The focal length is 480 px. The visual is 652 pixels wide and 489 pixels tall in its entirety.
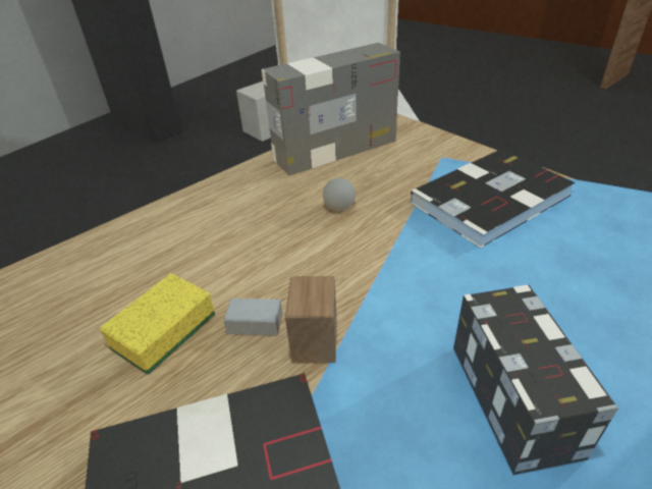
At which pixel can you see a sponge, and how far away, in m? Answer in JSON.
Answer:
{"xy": [158, 322], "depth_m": 0.481}

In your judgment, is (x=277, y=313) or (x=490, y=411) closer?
(x=490, y=411)

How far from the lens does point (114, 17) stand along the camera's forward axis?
2137 millimetres

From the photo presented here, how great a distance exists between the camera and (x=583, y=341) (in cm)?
47.9

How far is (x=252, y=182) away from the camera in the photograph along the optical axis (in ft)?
2.443

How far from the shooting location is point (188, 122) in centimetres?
270.9

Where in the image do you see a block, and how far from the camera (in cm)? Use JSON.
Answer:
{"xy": [253, 317], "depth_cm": 49.5}

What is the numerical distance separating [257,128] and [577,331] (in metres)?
2.172

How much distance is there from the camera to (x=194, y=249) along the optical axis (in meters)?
0.624

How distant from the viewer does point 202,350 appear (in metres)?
0.494

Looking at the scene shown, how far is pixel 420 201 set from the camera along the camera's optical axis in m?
0.663

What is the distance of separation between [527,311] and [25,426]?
46.0 cm

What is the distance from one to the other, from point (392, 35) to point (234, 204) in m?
1.218

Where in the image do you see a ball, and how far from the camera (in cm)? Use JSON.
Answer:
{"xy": [338, 195], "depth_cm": 64.3}

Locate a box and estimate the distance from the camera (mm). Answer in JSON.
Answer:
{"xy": [332, 106], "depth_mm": 725}

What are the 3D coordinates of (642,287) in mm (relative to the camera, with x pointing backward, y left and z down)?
(-532, -351, 48)

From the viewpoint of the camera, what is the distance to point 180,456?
0.395 meters

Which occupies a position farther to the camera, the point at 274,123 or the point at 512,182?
the point at 274,123

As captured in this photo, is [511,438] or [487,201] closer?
[511,438]

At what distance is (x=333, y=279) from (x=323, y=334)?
0.180 ft

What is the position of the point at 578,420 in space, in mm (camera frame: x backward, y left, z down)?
(-340, -179, 125)
